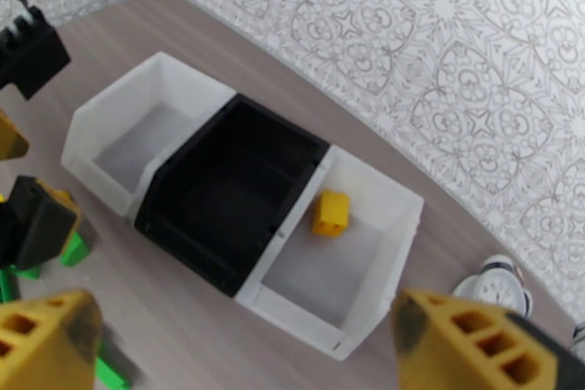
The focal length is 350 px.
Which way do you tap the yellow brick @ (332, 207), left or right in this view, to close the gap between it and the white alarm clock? right
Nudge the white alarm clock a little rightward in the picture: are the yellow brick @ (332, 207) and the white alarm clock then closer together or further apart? further apart
